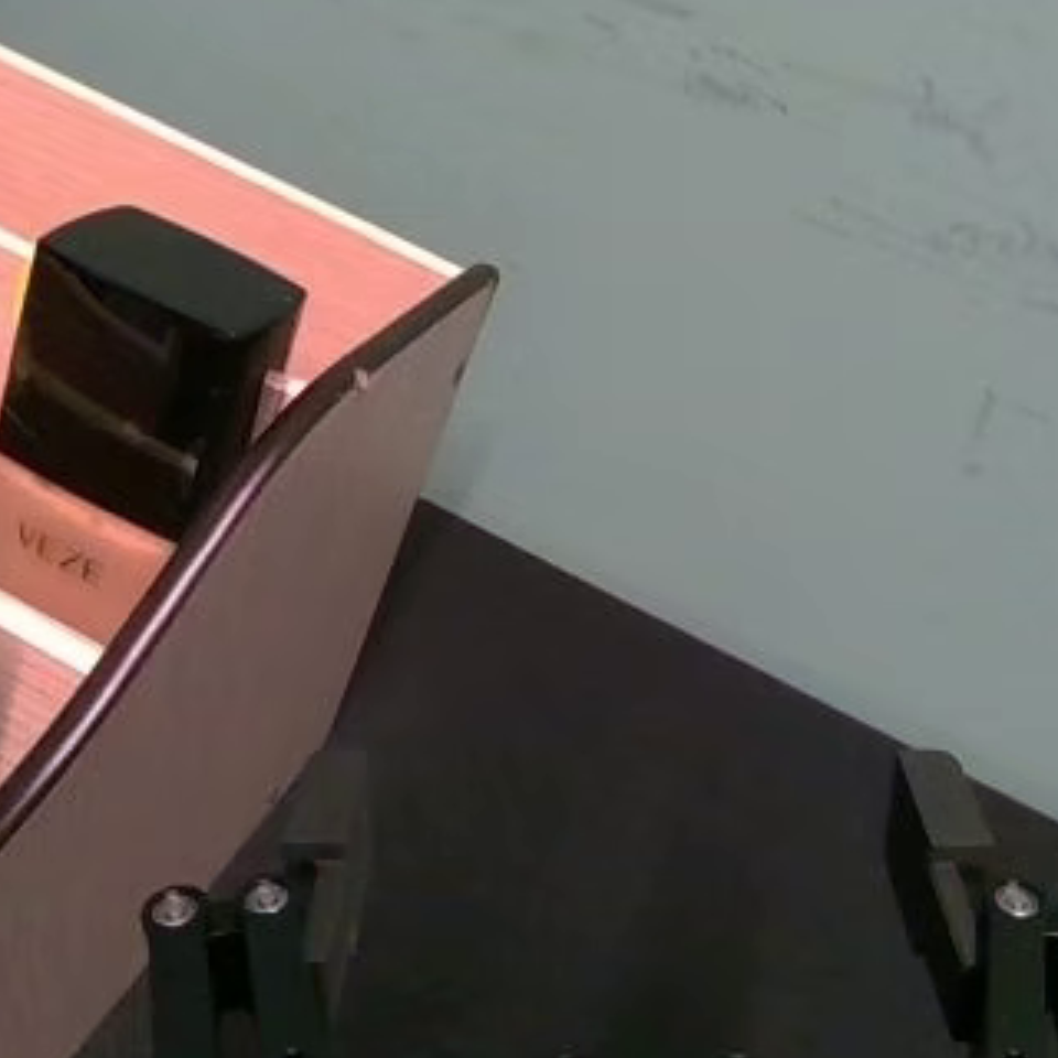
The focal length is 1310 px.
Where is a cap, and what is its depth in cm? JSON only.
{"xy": [157, 332], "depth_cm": 19.9}
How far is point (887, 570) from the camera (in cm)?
41.8
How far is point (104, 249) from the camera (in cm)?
20.4
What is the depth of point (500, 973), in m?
0.29
